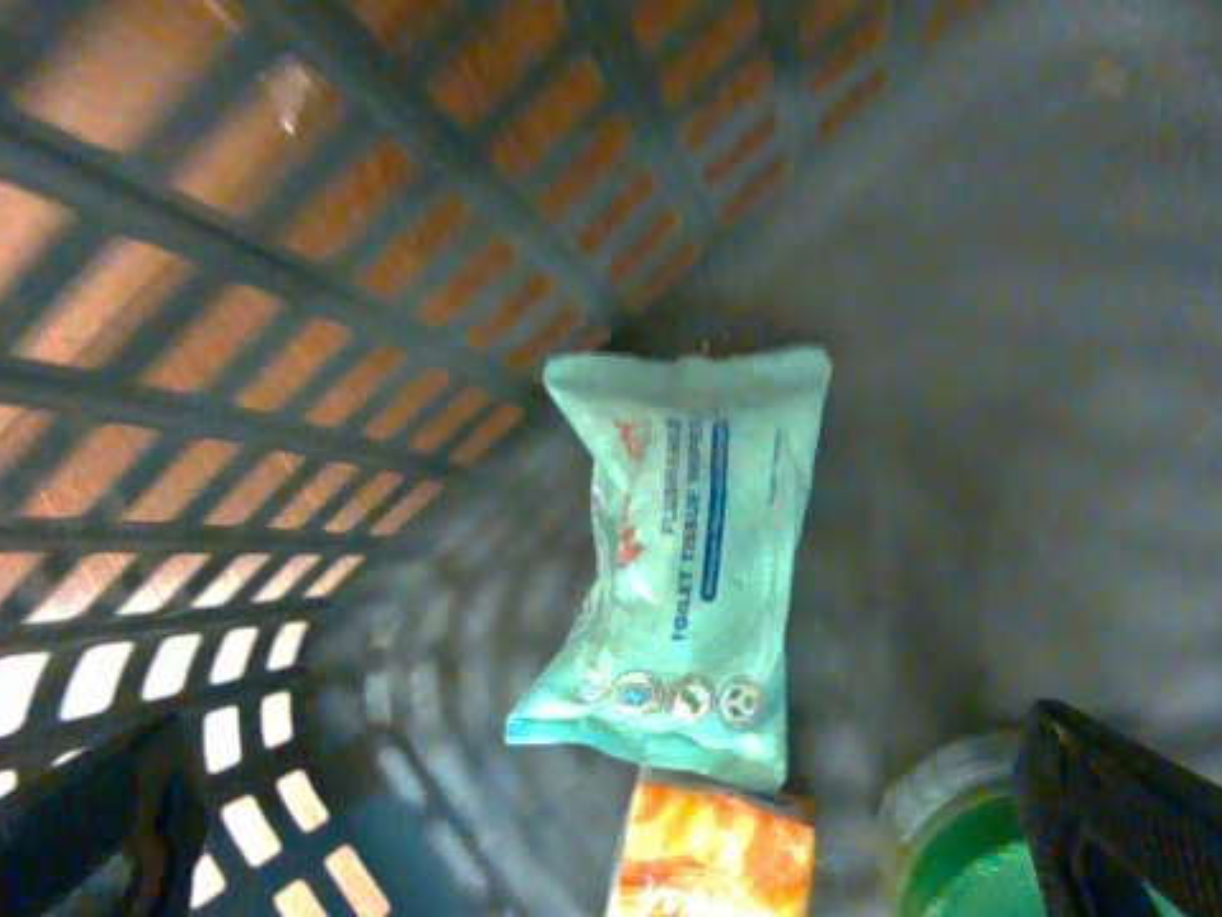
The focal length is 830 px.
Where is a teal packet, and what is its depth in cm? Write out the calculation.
Pixel: (658, 689)
Opposite edges: (644, 765), (688, 357)
Apparent size = √((688 - 644)² + (765 - 357)²) = 410 px
True size ≈ 11.8 cm
Distance from the camera = focal length × true size / apparent size = 830 × 11.8 / 410 = 23.9 cm
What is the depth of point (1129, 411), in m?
0.234
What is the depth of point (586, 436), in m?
0.241
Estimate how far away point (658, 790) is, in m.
0.237
